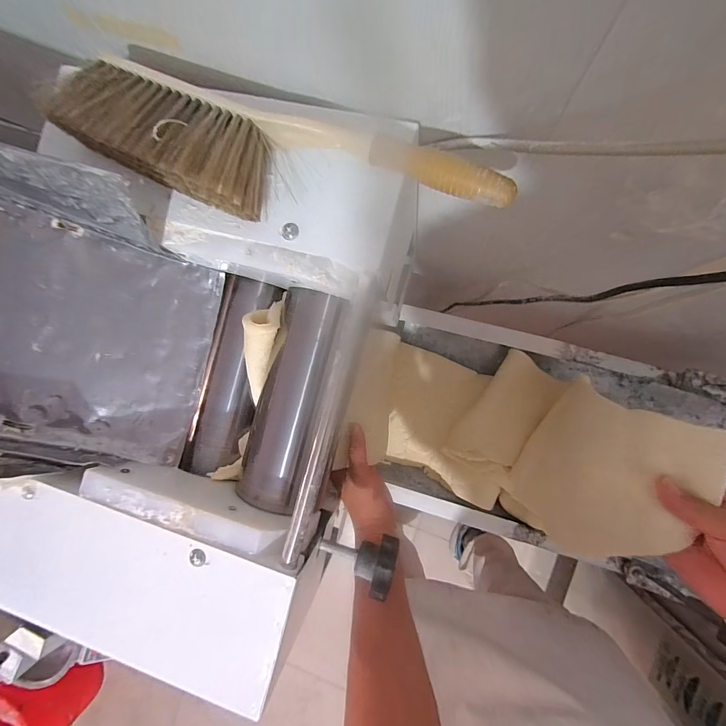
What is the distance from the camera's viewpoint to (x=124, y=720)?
135.8 centimetres

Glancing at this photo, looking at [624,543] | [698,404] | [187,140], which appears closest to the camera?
[187,140]

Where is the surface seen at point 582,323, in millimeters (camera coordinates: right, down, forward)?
(428, -77, 693)

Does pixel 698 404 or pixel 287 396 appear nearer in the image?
pixel 287 396

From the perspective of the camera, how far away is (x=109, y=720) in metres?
1.352

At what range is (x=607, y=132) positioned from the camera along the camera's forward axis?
0.240 metres

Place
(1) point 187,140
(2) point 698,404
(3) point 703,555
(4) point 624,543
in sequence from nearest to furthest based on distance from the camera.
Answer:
(1) point 187,140
(3) point 703,555
(4) point 624,543
(2) point 698,404

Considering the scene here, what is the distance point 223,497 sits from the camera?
346 mm

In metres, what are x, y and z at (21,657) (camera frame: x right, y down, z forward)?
(-0.803, 0.692, 0.833)

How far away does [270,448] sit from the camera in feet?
1.187

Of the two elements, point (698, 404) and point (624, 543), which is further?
point (698, 404)

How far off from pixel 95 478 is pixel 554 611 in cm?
80.4

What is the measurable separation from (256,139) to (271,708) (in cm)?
190.3

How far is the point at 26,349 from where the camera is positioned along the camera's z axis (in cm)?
35.9

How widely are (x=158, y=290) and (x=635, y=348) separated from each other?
0.754 metres

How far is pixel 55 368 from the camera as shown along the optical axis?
1.194 ft

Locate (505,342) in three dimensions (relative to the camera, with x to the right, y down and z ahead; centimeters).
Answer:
(25.3, -3.6, 63.0)

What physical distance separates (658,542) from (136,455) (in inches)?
21.17

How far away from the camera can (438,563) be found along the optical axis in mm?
1210

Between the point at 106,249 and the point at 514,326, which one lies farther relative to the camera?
the point at 514,326

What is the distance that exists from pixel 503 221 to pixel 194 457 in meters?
0.464

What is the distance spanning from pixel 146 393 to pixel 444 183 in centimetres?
36.1

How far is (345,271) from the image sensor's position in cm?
31.0
